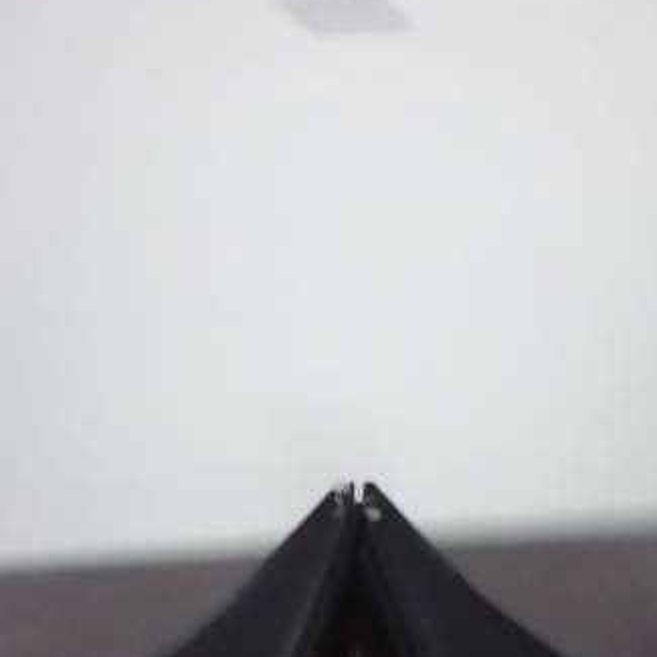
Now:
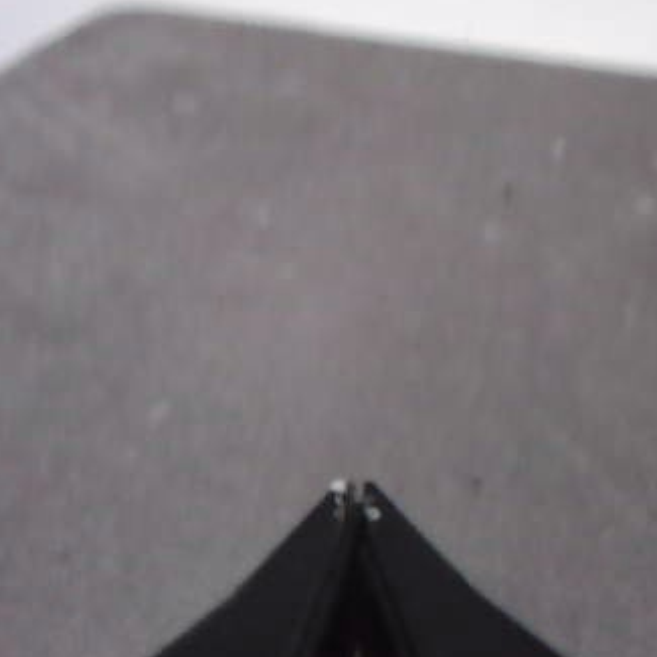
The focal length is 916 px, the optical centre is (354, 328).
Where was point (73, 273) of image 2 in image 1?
out of view
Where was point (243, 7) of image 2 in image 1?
[60, 561]
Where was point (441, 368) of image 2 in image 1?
out of view
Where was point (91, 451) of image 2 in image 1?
out of view
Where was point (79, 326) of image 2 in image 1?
out of view
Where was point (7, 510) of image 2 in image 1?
out of view
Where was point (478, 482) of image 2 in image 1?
out of view
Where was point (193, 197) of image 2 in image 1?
out of view
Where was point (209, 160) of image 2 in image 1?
out of view
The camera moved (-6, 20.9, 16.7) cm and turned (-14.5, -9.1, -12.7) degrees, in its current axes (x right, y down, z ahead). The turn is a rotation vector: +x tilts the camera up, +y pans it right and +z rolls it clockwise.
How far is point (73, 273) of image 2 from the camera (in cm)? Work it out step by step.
In image 1: out of view, so can't triangulate
Estimated depth ≈ 40.2 cm
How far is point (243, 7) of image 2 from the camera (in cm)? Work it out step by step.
In image 1: (60, 561)
Lens distortion: small
With the camera's turn undone = (60, 561) rotated by (14.5, 9.1, 12.7) degrees = (202, 272)
Parallax in y = 272 - 7 = 265 px
Pixels from centre = 272 - 328 = -56 px
Depth = (focal length · move down - pixels from centre · move ahead) / parallax = (916 · 20.9 - (-56) · 16.7) / 265 = (19144.4 - (-935.2)) / 265 = 20079.6 / 265 = 75.8 cm
